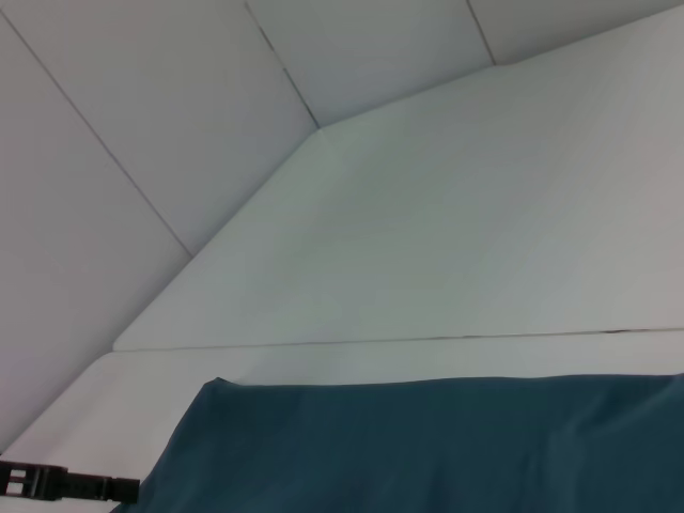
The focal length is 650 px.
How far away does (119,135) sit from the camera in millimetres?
1006

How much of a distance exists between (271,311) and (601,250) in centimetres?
37.0

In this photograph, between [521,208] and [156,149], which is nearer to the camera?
[521,208]

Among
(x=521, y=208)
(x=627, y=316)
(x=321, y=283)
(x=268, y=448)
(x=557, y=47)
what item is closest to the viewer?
(x=627, y=316)

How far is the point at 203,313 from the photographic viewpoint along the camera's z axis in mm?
843

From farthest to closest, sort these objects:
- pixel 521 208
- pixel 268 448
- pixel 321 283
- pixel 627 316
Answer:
pixel 321 283 > pixel 521 208 > pixel 268 448 > pixel 627 316

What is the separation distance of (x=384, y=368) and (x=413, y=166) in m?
0.406

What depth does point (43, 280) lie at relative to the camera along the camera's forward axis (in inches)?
35.44

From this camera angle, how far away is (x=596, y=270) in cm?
48.2

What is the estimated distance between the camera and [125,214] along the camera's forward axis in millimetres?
1000

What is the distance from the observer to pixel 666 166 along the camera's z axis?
1.786 feet

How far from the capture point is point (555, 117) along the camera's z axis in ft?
2.451

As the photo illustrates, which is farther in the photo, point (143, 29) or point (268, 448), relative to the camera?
point (143, 29)

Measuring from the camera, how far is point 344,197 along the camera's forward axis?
911 mm

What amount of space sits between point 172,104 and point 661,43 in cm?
73.1

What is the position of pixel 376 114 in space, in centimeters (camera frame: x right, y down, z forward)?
(5.2, -26.4, 117.4)

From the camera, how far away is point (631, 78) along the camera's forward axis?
721 millimetres

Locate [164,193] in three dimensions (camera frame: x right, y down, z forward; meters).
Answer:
(-0.298, -0.108, 1.054)

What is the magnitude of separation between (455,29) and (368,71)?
198 millimetres

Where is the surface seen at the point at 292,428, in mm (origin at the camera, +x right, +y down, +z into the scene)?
(-45, 135, 522)

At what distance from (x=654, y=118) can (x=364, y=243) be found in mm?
321

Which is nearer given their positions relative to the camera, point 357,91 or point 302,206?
point 302,206

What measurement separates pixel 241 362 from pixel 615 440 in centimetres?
40.6
